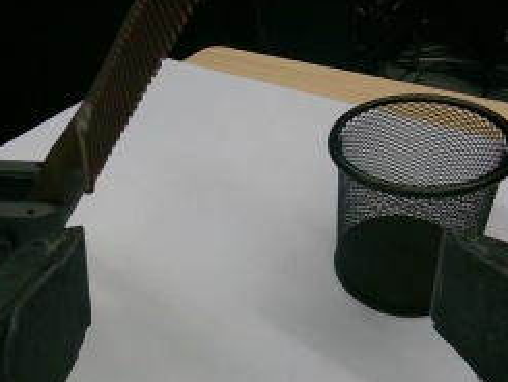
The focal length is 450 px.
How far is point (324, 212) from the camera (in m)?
0.340
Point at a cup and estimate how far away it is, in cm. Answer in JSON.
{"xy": [424, 150], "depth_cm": 26.5}
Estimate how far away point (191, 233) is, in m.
0.346
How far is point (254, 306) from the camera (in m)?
0.288
